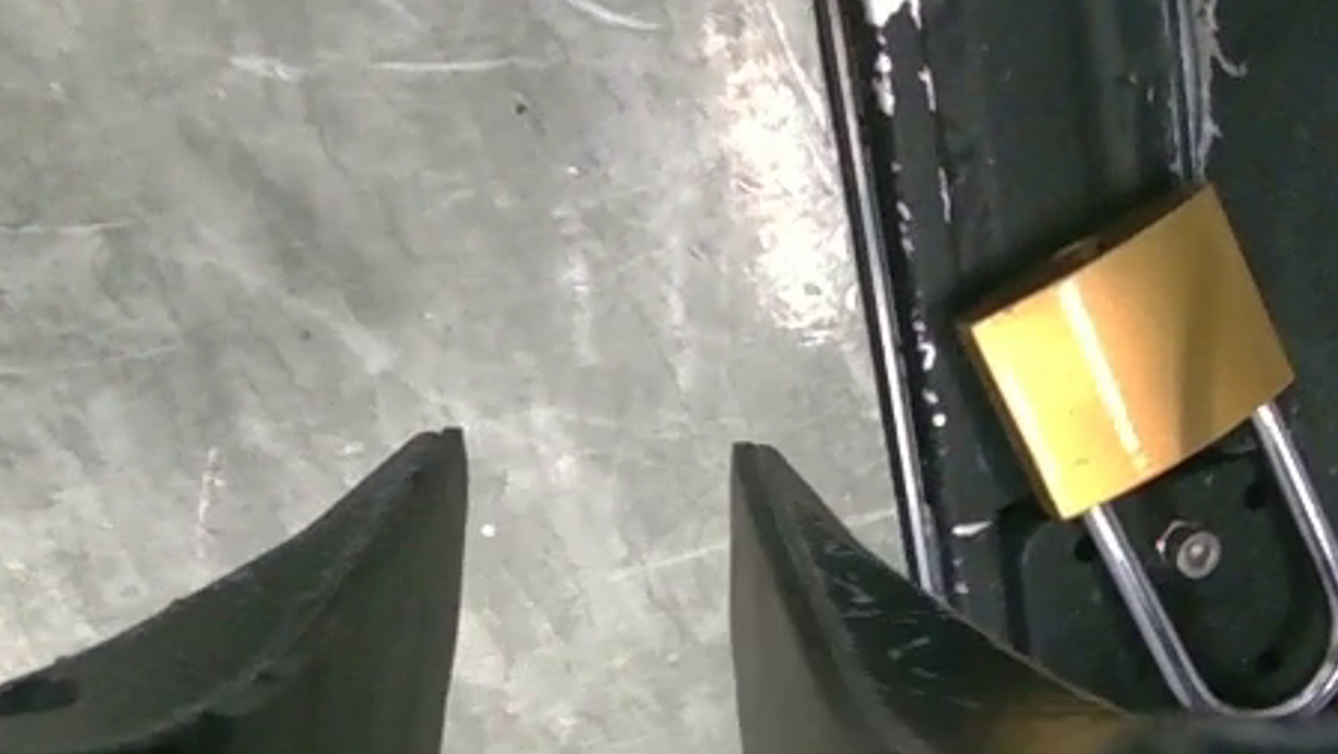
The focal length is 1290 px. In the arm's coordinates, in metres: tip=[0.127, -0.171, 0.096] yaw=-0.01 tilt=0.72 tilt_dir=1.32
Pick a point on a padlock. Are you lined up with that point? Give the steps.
Padlock: pixel (1130, 350)
Going straight down, the gripper lands at: (520, 320)
Gap right in the image ~ 0.115 m
Gap up in the image ~ -0.007 m
Image right, in the arm's axes = (cos(yaw), sin(yaw)) = (cos(-0.01), sin(-0.01)) = (1.000, -0.010)
Image up, in the arm's axes = (-sin(yaw), cos(yaw)) = (0.010, 1.000)
Move = gap right * image right + gap up * image up = 0.115 * (1.000, -0.010) + (-0.007) * (0.010, 1.000) = (0.115, -0.008) m
New position = tip + move = (0.127, -0.171) + (0.115, -0.008) = (0.242, -0.179) m
Distance to move = sqrt(0.115**2 + (-0.008)**2) = 0.115 m
Lined up (within 0.02 m)? 0.115 >= 0.02, so no
